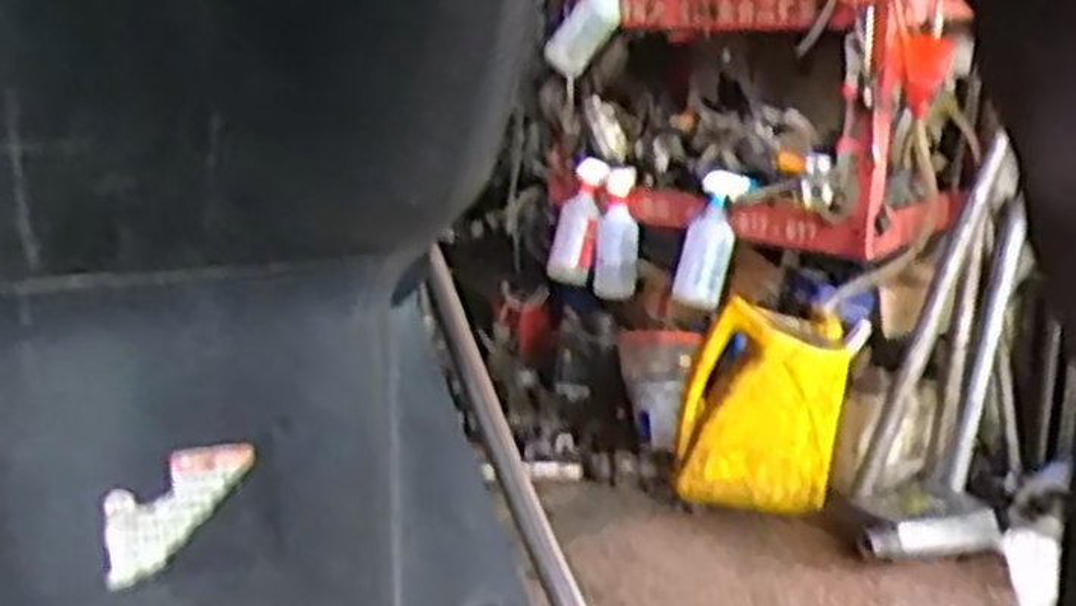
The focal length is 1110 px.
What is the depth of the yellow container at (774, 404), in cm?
164.2
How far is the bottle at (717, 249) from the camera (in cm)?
181.1
